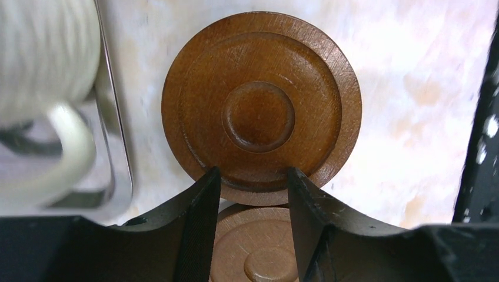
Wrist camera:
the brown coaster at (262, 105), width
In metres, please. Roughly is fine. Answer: 0.10 metres
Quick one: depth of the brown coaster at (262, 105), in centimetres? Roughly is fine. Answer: 14 centimetres
